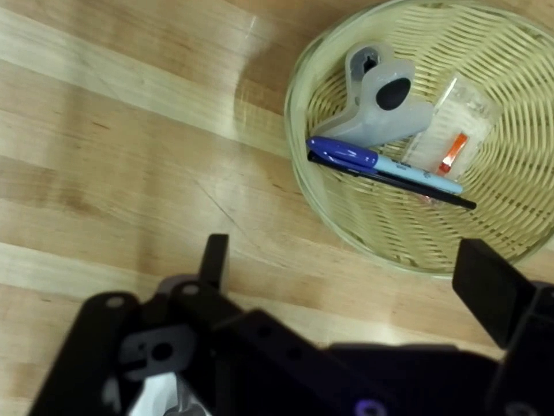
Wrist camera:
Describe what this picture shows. A dark gripper is over a wooden surface beside a woven basket holding pens, a pale plastic item with a black oval on it, and a clear packet.
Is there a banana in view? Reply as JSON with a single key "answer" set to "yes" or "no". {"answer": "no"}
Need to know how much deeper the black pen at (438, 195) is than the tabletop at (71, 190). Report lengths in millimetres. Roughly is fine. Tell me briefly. Roughly 58 mm farther from the camera.
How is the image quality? Slightly soft and grainy
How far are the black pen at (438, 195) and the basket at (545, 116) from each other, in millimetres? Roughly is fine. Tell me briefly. Somewhere around 94 mm.
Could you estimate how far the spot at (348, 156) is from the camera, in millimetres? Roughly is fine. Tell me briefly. Roughly 273 mm.
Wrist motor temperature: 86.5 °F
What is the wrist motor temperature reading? 86.5 °F
